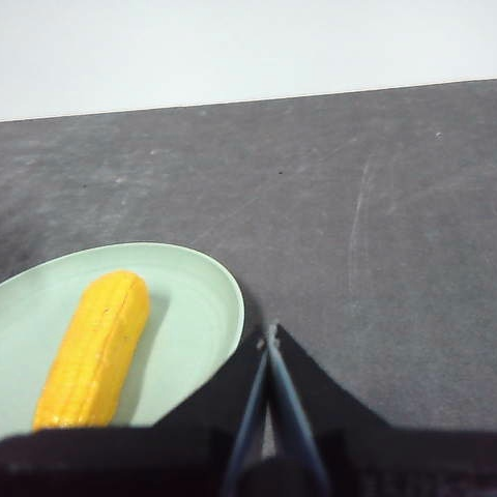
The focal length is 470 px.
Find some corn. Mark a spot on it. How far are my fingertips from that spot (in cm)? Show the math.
Where the fingertips would meet: pixel (268, 337), depth ≈ 13.4 cm
Corn: pixel (87, 375), depth ≈ 24.3 cm
Ahead = object depth - fingertip depth = 24.3 - 13.4 = 10.9 cm
Right of the fingertips ≈ -9.4 cm
Down from the fingertips ≈ 4.1 cm
Distance = √(ahead² + right² + down²) = √(10.9² + (-9.4)² + 4.1²) = 15.0 cm
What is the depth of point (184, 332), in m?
0.31
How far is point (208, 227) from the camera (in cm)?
43.4
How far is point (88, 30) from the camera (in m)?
0.72
